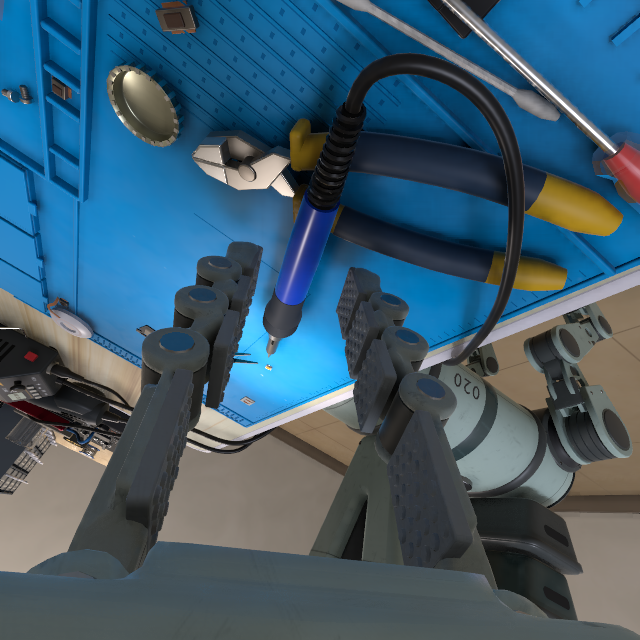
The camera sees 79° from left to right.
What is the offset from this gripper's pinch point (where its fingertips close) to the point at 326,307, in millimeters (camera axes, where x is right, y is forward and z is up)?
(11, 76, 0)

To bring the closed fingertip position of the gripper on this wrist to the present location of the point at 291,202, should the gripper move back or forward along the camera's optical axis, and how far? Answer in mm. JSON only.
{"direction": "forward", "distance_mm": 25}

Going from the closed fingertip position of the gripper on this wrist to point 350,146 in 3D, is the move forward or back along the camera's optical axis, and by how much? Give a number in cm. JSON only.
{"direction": "back", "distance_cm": 3.4}

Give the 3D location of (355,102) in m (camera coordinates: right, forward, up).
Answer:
(0.009, 0.104, 0.058)

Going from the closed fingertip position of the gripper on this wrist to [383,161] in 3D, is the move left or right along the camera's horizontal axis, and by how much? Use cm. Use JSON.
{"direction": "right", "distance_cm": 2.8}

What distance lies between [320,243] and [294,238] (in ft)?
0.035

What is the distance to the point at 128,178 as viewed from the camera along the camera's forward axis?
0.199m

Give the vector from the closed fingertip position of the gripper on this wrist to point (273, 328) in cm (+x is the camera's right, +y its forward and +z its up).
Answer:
(-1.9, 7.2, -1.2)

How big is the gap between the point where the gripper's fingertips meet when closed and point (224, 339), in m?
0.055

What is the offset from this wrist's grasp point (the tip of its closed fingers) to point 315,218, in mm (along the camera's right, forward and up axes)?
(6, -9, 29)

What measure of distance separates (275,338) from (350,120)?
0.156 meters

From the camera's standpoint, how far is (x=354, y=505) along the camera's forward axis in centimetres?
63.7

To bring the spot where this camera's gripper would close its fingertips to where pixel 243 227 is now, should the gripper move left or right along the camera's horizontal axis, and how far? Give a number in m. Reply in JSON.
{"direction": "left", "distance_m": 0.032}

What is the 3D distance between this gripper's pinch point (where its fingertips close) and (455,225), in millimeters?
68

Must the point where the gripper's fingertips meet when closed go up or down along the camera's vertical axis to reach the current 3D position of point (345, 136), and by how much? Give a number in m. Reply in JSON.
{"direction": "up", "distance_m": 0.046}

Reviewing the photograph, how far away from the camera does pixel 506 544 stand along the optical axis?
0.648 meters

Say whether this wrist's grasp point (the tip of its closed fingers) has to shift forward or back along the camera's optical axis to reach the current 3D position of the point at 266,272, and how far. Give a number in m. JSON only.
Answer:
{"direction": "forward", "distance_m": 0.070}

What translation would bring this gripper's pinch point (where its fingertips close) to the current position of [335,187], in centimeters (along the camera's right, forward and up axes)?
(1.2, -2.0, 3.7)

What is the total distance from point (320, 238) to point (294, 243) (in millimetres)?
12

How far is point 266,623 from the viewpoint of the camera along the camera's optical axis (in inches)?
1.46
